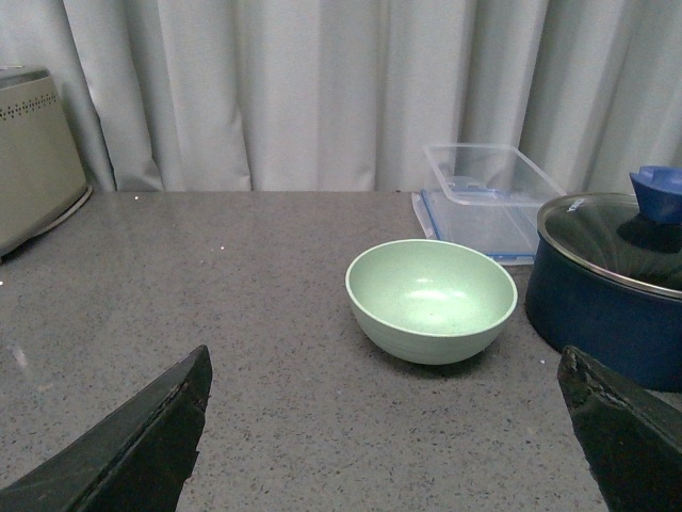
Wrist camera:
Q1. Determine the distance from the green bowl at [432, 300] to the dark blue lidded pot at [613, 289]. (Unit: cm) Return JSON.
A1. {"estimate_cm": 15.0}

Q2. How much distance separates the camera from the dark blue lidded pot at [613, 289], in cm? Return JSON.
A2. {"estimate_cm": 30.0}

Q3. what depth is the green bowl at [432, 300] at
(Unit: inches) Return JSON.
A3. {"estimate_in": 15.8}

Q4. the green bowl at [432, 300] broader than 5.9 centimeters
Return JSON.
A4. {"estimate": true}

